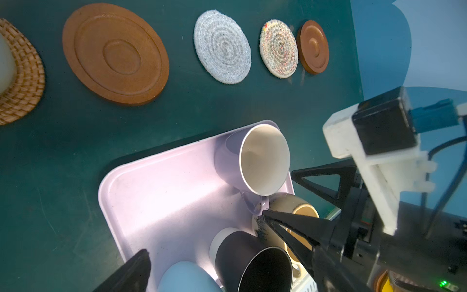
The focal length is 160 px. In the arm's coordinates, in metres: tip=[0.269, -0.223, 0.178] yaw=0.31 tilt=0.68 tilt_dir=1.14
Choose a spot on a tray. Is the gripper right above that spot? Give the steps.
Tray: at (167, 203)
Going straight down, the gripper lands at: (174, 198)
Error right in the picture ≈ -0.009 m
Error up in the picture ≈ -0.006 m
Picture right, in the arm's axes = (cos(yaw), sin(yaw)) = (cos(0.31), sin(0.31)) = (0.952, 0.305)
Picture up, in the arm's axes = (-sin(yaw), cos(yaw)) = (-0.305, 0.952)
Move = error right × picture right + error up × picture up = -0.009 × (0.952, 0.305) + (-0.006) × (-0.305, 0.952) = (-0.007, -0.008) m
Goal = tip + move = (0.269, -0.223) + (-0.007, -0.008) = (0.262, -0.231) m
Length of the move = √((-0.007)² + (-0.008)²) = 0.011 m
Lined up (within 0.02 m)? 0.011 < 0.02, so yes
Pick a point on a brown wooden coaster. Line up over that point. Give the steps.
Brown wooden coaster: at (114, 49)
Going straight down, the gripper lands at: (174, 198)
Error right in the picture ≈ -0.073 m
Error up in the picture ≈ 0.177 m
Picture right, in the arm's axes = (cos(yaw), sin(yaw)) = (cos(0.31), sin(0.31)) = (0.952, 0.305)
Picture up, in the arm's axes = (-sin(yaw), cos(yaw)) = (-0.305, 0.952)
Move = error right × picture right + error up × picture up = -0.073 × (0.952, 0.305) + 0.177 × (-0.305, 0.952) = (-0.123, 0.146) m
Goal = tip + move = (0.269, -0.223) + (-0.123, 0.146) = (0.146, -0.077) m
Length of the move = √((-0.123)² + 0.146²) = 0.191 m
Already lined up (within 0.02 m)? 0.191 ≥ 0.02, so no
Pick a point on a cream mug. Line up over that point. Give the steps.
Cream mug: at (286, 203)
Going straight down, the gripper lands at: (174, 198)
Error right in the picture ≈ 0.158 m
Error up in the picture ≈ -0.013 m
Picture right, in the arm's axes = (cos(yaw), sin(yaw)) = (cos(0.31), sin(0.31)) = (0.952, 0.305)
Picture up, in the arm's axes = (-sin(yaw), cos(yaw)) = (-0.305, 0.952)
Move = error right × picture right + error up × picture up = 0.158 × (0.952, 0.305) + (-0.013) × (-0.305, 0.952) = (0.154, 0.036) m
Goal = tip + move = (0.269, -0.223) + (0.154, 0.036) = (0.423, -0.187) m
Length of the move = √(0.154² + 0.036²) = 0.158 m
Already lined up (within 0.02 m)? 0.158 ≥ 0.02, so no
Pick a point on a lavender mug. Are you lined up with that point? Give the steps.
Lavender mug: at (263, 148)
Going straight down, the gripper lands at: (174, 198)
Error right in the picture ≈ 0.127 m
Error up in the picture ≈ 0.068 m
Picture right, in the arm's axes = (cos(yaw), sin(yaw)) = (cos(0.31), sin(0.31)) = (0.952, 0.305)
Picture up, in the arm's axes = (-sin(yaw), cos(yaw)) = (-0.305, 0.952)
Move = error right × picture right + error up × picture up = 0.127 × (0.952, 0.305) + 0.068 × (-0.305, 0.952) = (0.100, 0.103) m
Goal = tip + move = (0.269, -0.223) + (0.100, 0.103) = (0.369, -0.120) m
Length of the move = √(0.100² + 0.103²) = 0.144 m
Lined up (within 0.02 m)? 0.144 ≥ 0.02, so no
